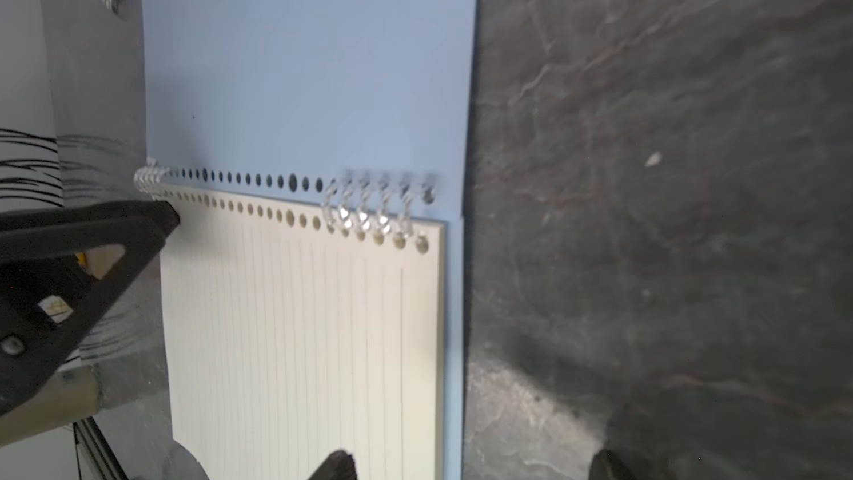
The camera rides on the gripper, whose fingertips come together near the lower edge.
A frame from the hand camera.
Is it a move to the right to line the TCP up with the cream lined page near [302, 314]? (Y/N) N.
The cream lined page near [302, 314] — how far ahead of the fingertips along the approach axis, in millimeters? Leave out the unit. 72
